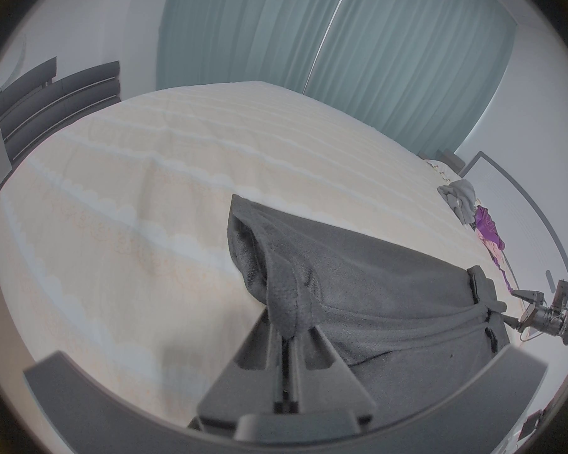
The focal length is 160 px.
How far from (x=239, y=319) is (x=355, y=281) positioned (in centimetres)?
9.3

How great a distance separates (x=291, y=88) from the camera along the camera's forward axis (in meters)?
1.144

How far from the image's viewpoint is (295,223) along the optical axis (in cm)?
14.5

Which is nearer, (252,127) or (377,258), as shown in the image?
(377,258)

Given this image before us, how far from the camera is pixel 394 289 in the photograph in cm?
13.2

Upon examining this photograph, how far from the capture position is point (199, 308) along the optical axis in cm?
8.4

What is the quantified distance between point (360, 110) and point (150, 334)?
173.2 cm

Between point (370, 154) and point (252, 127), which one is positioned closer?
point (252, 127)

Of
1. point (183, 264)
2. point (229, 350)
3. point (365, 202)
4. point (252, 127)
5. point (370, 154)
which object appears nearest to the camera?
point (229, 350)

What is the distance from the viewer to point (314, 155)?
26.0 cm

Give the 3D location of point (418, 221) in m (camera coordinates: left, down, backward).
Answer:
(-0.248, -0.008, -0.248)

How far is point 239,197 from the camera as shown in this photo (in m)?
0.148

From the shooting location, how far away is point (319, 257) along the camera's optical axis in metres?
0.127

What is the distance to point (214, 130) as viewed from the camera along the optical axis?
0.715 ft

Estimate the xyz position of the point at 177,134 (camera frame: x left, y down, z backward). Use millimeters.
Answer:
(149, -128, -184)

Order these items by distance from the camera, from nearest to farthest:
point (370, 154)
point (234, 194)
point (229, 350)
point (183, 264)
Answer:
1. point (229, 350)
2. point (183, 264)
3. point (234, 194)
4. point (370, 154)

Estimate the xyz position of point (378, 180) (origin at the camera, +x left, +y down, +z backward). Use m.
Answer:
(-0.191, -0.094, -0.295)

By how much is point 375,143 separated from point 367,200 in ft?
1.660

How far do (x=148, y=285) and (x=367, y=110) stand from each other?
5.680 ft

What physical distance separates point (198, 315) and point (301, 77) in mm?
1643

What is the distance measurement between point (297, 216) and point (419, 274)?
163 millimetres

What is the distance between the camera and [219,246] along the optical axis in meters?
0.113
